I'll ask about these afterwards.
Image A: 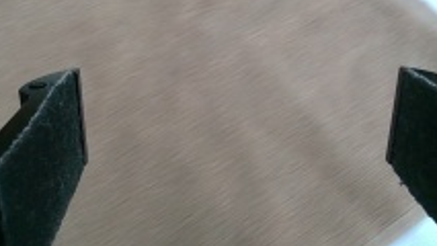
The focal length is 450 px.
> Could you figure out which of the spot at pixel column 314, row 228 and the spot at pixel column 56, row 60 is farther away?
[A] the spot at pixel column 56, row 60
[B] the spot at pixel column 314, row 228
A
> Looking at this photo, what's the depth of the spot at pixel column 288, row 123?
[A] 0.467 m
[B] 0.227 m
B
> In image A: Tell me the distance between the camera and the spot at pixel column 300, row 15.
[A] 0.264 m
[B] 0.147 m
A
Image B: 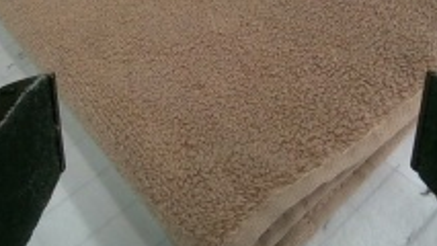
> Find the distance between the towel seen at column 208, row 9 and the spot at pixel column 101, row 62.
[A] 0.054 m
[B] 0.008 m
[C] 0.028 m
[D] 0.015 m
A
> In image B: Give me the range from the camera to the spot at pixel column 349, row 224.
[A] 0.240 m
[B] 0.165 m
B
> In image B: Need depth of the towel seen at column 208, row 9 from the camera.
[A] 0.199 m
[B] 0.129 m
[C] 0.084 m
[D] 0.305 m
A
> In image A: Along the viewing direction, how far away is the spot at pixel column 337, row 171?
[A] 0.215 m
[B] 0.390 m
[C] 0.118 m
A
